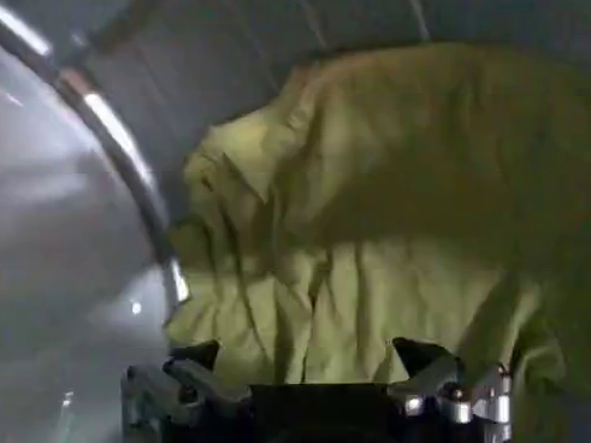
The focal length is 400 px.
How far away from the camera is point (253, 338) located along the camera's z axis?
222 mm

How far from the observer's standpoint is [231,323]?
0.225m

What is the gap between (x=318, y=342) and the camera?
21.8 centimetres

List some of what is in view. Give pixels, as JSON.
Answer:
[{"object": "soft yellow-green crumpled clothes", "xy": [380, 242]}]

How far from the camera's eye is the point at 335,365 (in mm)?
218

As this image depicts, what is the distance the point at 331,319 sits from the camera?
21.7 centimetres
